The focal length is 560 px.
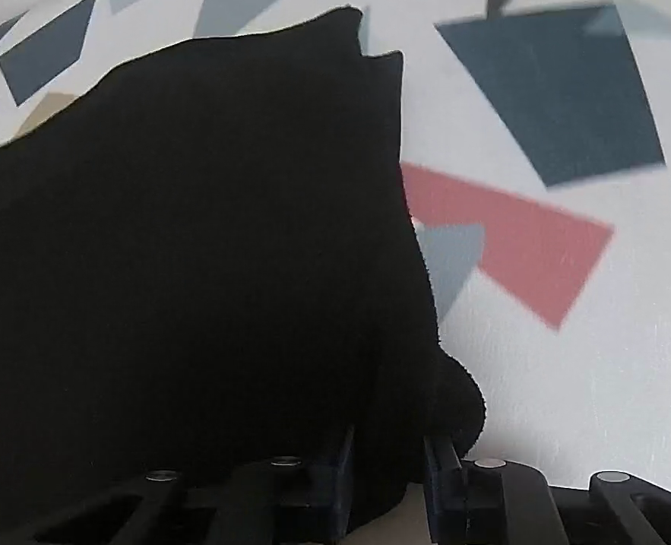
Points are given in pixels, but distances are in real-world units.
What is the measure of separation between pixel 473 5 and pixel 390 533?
0.30 metres

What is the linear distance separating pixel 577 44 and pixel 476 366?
8.00 inches

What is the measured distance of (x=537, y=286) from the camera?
20.8 cm

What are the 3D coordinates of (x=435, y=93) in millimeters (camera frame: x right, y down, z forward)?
(49, -91, 275)

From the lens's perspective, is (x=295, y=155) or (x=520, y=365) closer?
(x=520, y=365)

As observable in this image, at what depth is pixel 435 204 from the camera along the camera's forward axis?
23.8 centimetres

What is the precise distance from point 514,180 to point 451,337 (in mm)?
81

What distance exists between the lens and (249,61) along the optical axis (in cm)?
28.3

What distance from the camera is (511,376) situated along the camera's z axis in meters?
0.19

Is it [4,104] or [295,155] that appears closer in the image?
[295,155]

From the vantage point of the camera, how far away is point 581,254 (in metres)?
0.21

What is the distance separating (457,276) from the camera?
0.22m

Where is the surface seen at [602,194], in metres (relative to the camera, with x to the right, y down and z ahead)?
(0.114, -0.035, 0.225)

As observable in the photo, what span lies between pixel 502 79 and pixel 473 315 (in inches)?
5.48

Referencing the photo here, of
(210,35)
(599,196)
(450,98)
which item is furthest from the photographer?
(210,35)

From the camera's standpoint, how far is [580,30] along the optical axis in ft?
0.94

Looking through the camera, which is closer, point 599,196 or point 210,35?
point 599,196

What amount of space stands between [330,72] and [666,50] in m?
0.19

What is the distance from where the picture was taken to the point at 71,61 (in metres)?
0.38

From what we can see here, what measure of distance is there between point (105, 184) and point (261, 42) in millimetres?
121

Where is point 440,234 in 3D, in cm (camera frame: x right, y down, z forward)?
(4.3, -1.6, 22.9)

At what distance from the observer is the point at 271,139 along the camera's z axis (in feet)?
0.81

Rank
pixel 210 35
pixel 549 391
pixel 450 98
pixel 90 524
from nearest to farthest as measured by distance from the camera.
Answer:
pixel 90 524, pixel 549 391, pixel 450 98, pixel 210 35
